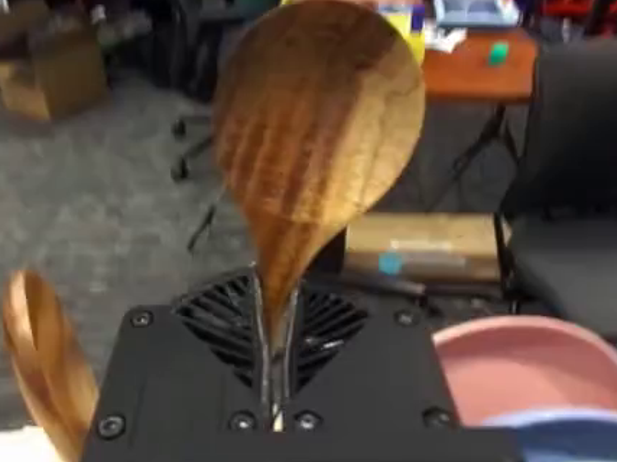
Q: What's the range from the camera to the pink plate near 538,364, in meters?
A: 0.341 meters
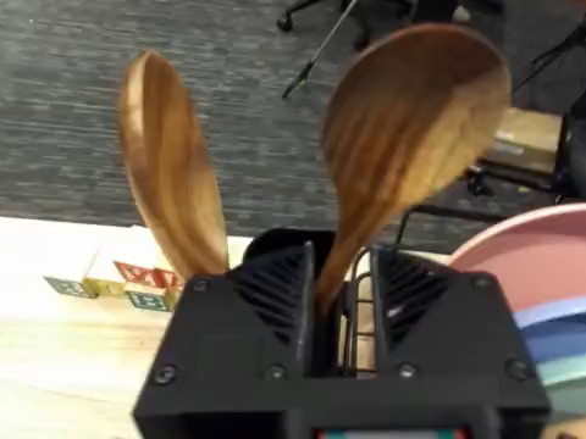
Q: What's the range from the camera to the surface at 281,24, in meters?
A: 2.237 meters
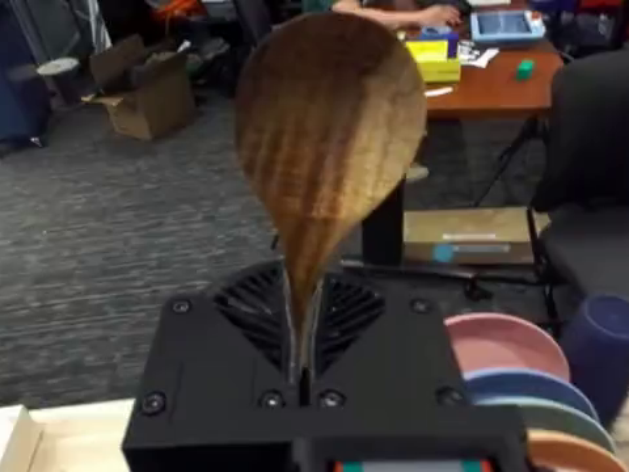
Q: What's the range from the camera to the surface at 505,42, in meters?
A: 1.741 meters
